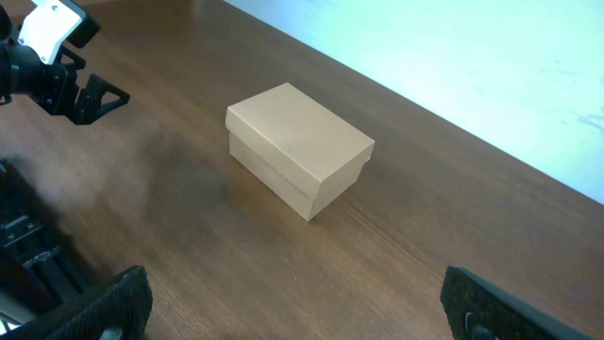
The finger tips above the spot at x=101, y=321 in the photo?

Yes.

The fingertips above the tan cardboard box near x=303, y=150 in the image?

No.

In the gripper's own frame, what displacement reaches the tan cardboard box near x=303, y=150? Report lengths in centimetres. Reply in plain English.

Shift 0.3 cm right, 8.8 cm down and 33.9 cm forward.

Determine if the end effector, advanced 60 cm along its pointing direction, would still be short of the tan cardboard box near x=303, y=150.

No.

